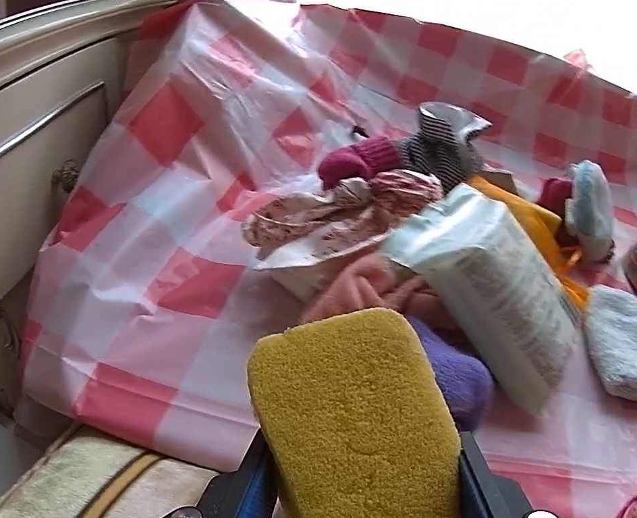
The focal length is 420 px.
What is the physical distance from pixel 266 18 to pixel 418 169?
278 millimetres

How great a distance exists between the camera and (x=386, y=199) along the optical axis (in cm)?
28.0

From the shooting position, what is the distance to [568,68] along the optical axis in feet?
1.708

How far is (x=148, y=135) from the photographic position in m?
0.310

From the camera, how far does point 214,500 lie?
0.077 metres

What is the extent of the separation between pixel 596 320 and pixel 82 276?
14.20 inches

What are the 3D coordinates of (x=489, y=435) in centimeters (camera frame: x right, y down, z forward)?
(9.3, 9.5, 19.8)

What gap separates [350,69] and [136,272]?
43.7cm

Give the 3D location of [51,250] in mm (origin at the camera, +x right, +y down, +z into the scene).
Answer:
(-189, -14, 252)

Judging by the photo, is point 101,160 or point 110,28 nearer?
point 101,160

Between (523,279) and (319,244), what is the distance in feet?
0.414

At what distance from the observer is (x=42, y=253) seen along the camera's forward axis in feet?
0.831

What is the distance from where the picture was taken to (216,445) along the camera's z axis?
188 millimetres

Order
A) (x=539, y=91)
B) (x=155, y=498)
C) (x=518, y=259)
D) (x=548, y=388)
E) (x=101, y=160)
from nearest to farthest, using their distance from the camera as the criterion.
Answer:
(x=155, y=498)
(x=548, y=388)
(x=518, y=259)
(x=101, y=160)
(x=539, y=91)

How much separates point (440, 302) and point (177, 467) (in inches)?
6.67

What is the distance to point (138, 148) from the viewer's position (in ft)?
1.002

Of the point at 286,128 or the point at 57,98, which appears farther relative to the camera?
the point at 286,128

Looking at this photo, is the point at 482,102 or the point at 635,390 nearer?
the point at 635,390

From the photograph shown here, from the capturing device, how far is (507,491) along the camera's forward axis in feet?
0.244

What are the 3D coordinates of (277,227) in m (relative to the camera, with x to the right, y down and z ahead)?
(-0.026, -0.020, 0.269)

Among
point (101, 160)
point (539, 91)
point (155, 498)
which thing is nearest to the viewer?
point (155, 498)

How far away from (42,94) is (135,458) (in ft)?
0.936

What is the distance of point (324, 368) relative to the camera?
0.106 meters
